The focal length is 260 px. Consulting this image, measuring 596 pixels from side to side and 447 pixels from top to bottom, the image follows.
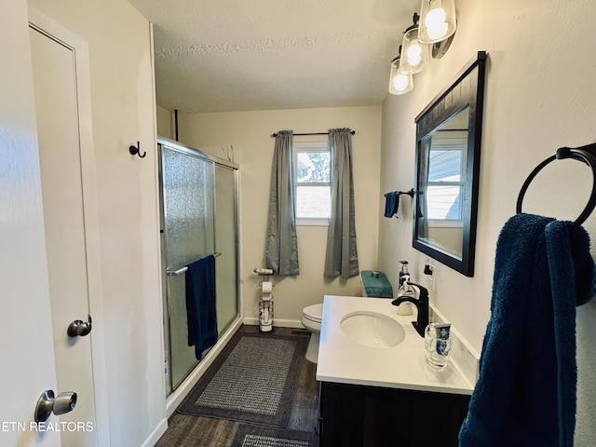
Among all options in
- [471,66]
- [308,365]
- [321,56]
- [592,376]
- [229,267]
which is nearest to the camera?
[592,376]

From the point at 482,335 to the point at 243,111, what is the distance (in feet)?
9.22

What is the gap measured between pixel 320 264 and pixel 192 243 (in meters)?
1.41

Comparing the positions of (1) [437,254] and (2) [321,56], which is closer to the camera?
(1) [437,254]

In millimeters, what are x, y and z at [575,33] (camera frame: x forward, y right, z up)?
(549, 579, 396)

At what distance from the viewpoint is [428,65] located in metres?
1.28

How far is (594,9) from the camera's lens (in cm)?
51

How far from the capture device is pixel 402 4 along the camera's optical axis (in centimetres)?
132

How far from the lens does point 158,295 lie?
5.14 ft

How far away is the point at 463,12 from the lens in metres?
1.03

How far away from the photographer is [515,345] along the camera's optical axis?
0.49m

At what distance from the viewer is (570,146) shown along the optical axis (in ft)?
1.82

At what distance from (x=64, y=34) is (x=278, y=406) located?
2.30m

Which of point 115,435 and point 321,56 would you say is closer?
point 115,435

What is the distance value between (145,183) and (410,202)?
157 centimetres

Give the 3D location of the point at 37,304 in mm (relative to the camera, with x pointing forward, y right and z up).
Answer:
(621, -614, -192)

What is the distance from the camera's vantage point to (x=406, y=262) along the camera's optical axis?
1.63 m

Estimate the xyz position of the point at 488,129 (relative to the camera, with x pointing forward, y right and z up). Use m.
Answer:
(0.88, 0.64, 0.31)

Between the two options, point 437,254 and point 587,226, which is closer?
point 587,226

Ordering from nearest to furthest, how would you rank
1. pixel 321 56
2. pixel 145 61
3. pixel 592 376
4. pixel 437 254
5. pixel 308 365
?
pixel 592 376
pixel 437 254
pixel 145 61
pixel 321 56
pixel 308 365

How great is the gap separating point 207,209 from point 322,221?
1211 millimetres

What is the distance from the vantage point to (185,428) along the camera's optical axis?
1675mm

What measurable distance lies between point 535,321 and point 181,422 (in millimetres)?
2063
